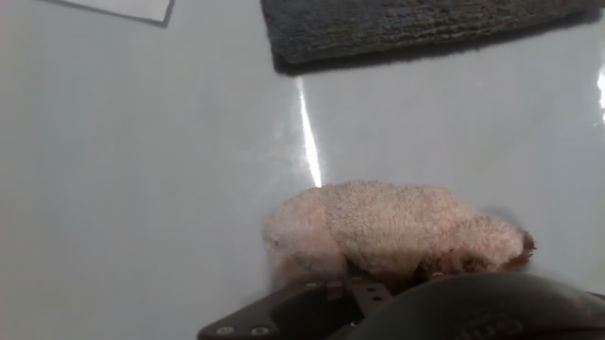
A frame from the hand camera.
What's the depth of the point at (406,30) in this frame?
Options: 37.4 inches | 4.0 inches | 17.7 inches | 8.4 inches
8.4 inches
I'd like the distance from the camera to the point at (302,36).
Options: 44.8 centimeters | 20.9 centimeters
20.9 centimeters
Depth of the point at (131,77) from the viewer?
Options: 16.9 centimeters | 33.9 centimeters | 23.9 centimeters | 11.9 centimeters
23.9 centimeters
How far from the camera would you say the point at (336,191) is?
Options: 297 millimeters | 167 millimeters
167 millimeters
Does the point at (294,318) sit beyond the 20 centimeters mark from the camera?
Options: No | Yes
No
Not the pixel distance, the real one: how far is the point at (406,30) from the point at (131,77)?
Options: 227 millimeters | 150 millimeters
150 millimeters
